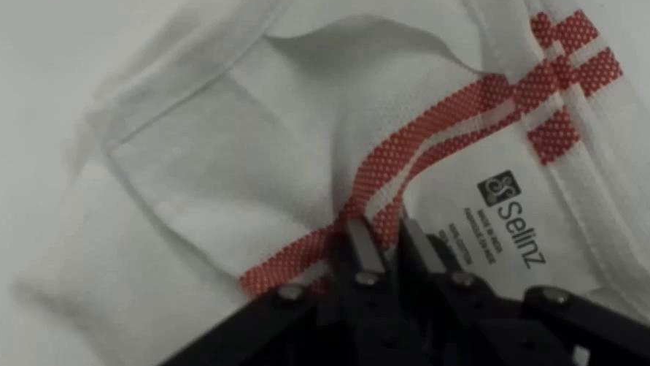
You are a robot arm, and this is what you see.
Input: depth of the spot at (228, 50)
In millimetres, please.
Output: Roughly 175 millimetres from the viewpoint.
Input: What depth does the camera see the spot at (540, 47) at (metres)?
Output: Roughly 0.177 metres.
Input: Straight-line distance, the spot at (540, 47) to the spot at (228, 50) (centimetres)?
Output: It's about 9.9 centimetres.
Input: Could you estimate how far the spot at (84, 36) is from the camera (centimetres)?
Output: It's 17.6 centimetres away.
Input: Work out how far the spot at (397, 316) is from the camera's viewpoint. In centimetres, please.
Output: I'd say 11.0 centimetres.
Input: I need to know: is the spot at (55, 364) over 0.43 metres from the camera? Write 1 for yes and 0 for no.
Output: 0
